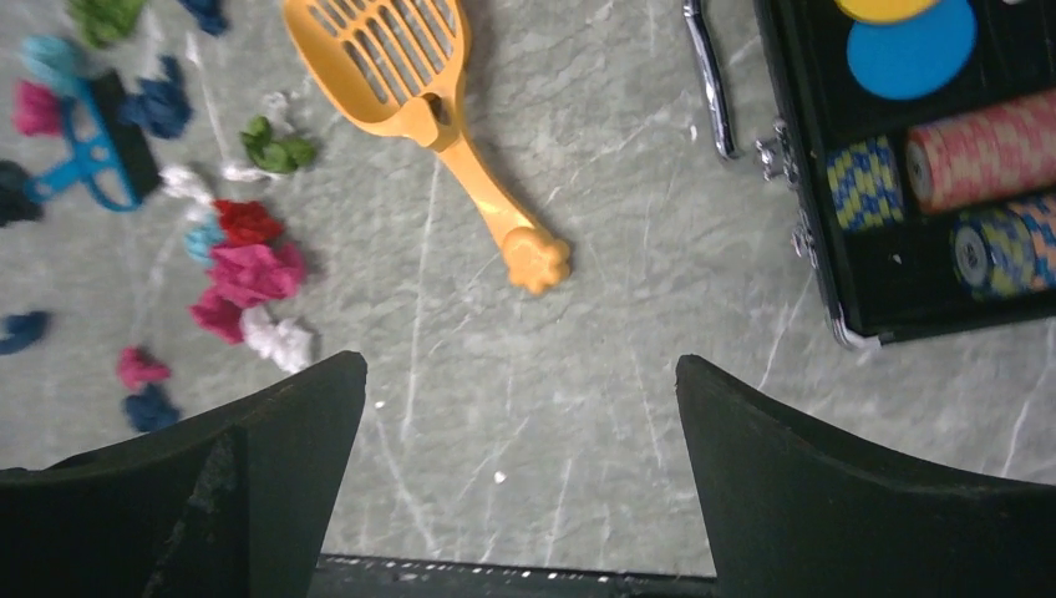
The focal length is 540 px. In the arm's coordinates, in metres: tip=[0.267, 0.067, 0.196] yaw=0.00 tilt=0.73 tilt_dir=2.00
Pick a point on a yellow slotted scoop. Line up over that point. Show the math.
Yellow slotted scoop: pixel (382, 49)
Where the gripper would land: (640, 263)
Error right in the picture ≈ -0.168 m
Error up in the picture ≈ 0.131 m
Picture right, in the arm's axes = (cos(yaw), sin(yaw)) = (cos(0.00), sin(0.00)) = (1.000, 0.000)
Picture up, in the arm's axes = (-sin(yaw), cos(yaw)) = (0.000, 1.000)
Move = error right × picture right + error up × picture up = -0.168 × (1.000, 0.000) + 0.131 × (0.000, 1.000) = (-0.168, 0.131) m
New position = tip + move = (0.267, 0.067) + (-0.168, 0.131) = (0.099, 0.198) m
Distance to move = √((-0.168)² + 0.131²) = 0.213 m
Lined up already (within 0.02 m)? 0.213 ≥ 0.02, so no
